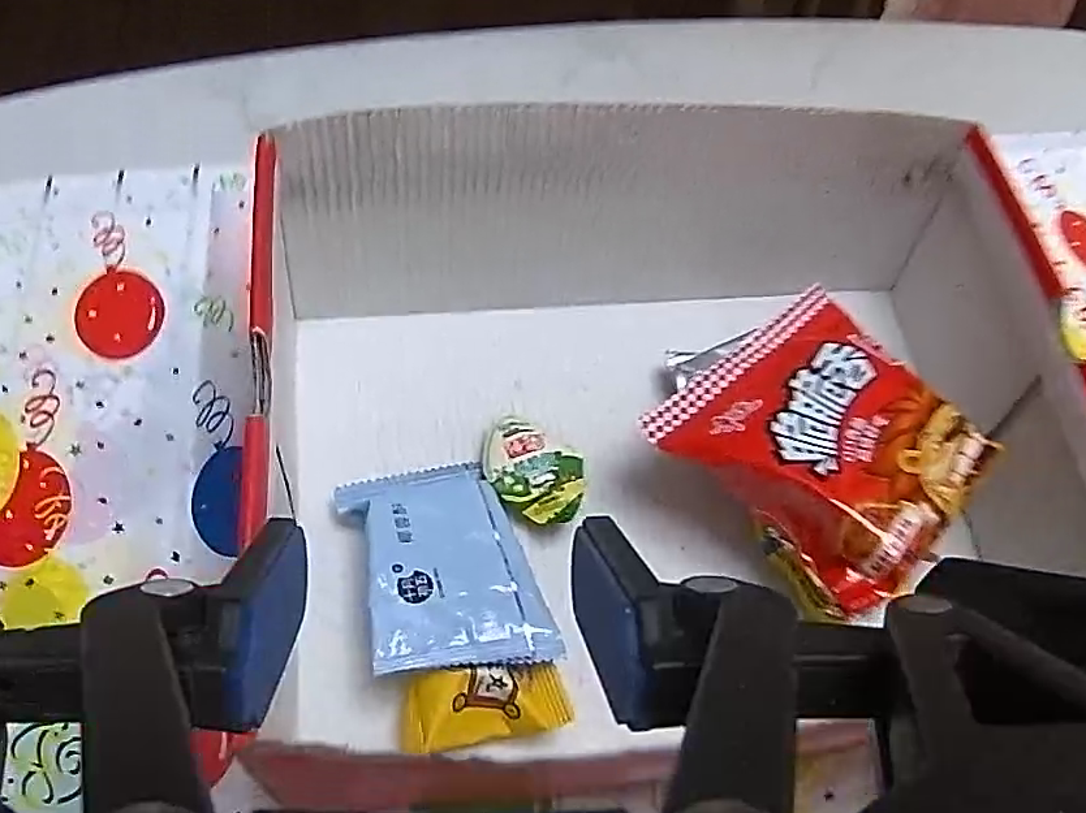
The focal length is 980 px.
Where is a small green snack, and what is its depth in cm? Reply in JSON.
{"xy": [535, 470], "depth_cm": 34.9}
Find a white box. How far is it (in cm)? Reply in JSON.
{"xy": [620, 223], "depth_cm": 37.9}
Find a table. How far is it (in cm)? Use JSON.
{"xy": [34, 119], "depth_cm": 48.8}
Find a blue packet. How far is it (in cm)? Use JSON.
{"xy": [444, 567], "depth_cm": 31.4}
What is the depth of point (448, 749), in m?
0.29
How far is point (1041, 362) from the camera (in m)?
0.30
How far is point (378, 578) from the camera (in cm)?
31.0
